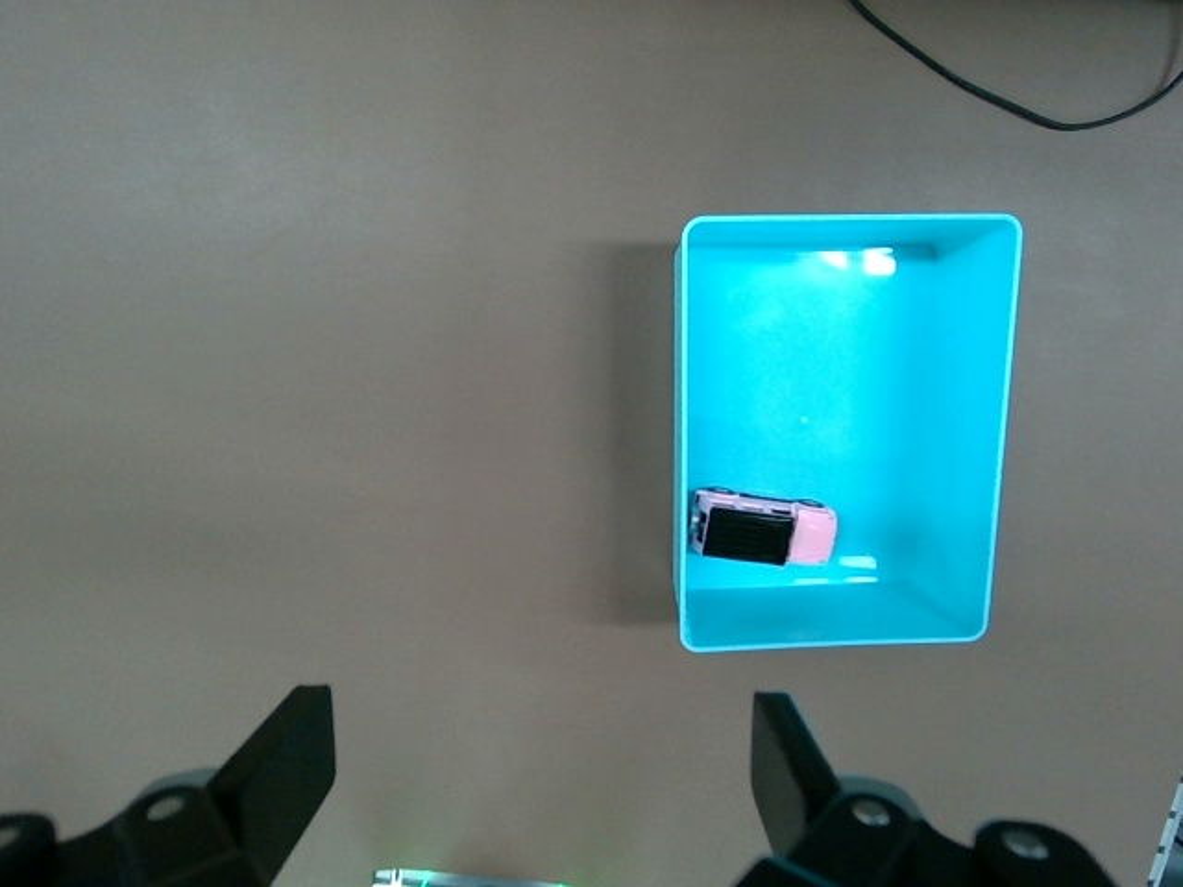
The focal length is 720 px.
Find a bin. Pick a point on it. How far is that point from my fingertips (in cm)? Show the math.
Where the fingertips would meet: pixel (548, 706), depth ≈ 16.4 cm
Bin: pixel (999, 427), depth ≈ 49.2 cm
Ahead = object depth - fingertip depth = 49.2 - 16.4 = 32.8 cm
Right of the fingertips ≈ 29.0 cm
Down from the fingertips ≈ -7.3 cm
Distance = √(ahead² + right² + down²) = √(32.8² + 29.0² + (-7.3)²) = 44.4 cm
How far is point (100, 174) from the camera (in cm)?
56.1
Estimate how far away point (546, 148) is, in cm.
56.8
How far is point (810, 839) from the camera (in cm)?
10.1
